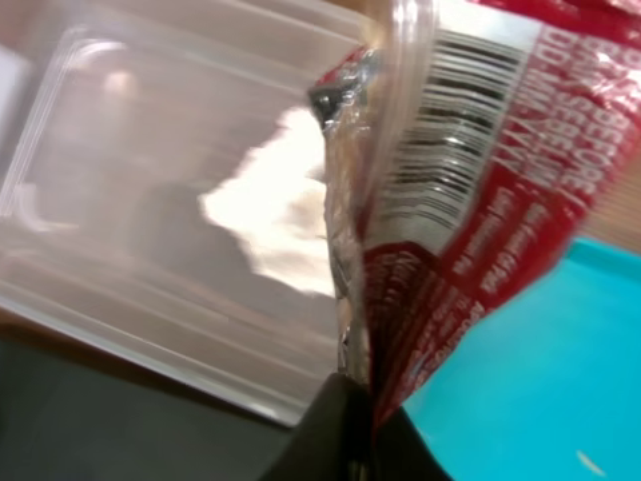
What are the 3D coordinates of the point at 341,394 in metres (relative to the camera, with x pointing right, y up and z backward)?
(0.004, -0.029, -0.081)

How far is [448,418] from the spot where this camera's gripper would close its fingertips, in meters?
0.214

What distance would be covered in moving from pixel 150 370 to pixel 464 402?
216mm

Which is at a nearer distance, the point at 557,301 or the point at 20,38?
the point at 557,301

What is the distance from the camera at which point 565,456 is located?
0.862 feet

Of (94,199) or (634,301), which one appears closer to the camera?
(634,301)

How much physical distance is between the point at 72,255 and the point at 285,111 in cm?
18.5

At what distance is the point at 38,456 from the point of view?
0.322 meters

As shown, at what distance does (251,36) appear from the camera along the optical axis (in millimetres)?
311

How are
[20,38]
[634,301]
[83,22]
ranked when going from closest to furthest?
1. [634,301]
2. [20,38]
3. [83,22]

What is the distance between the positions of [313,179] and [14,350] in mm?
250

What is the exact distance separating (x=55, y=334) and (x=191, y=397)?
0.364 feet

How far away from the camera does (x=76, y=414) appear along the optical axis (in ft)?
1.048

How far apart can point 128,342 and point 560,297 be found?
0.974 ft

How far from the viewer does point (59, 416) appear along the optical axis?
0.322 m

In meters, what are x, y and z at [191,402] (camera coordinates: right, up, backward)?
(-0.088, -0.112, -0.306)

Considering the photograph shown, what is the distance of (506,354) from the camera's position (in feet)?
0.897

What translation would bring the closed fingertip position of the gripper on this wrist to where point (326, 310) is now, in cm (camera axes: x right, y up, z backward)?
(-0.3, -1.3, -19.8)

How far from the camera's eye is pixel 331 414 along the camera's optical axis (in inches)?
2.85

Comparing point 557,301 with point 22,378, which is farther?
point 22,378

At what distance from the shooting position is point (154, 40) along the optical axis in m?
0.325

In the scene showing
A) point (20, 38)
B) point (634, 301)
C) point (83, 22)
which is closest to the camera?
point (634, 301)

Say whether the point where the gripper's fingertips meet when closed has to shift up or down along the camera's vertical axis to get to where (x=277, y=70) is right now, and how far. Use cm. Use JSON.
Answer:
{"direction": "up", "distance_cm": 15.3}

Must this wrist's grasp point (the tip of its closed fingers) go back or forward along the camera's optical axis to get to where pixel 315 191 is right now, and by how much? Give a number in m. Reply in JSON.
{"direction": "forward", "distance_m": 0.205}

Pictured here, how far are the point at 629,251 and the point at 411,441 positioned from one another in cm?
27.9

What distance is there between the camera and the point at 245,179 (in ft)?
1.019

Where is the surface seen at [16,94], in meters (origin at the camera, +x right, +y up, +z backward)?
(-0.209, 0.101, -0.316)
